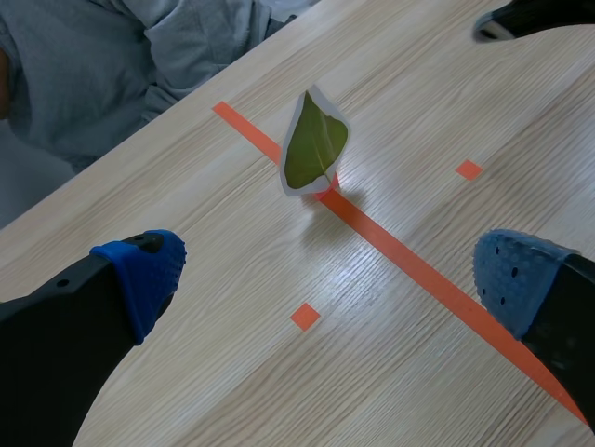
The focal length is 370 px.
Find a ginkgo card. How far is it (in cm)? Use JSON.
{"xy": [317, 137], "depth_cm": 30.3}
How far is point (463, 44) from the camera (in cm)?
43.0
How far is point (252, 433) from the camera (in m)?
0.287
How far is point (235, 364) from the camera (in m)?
0.316
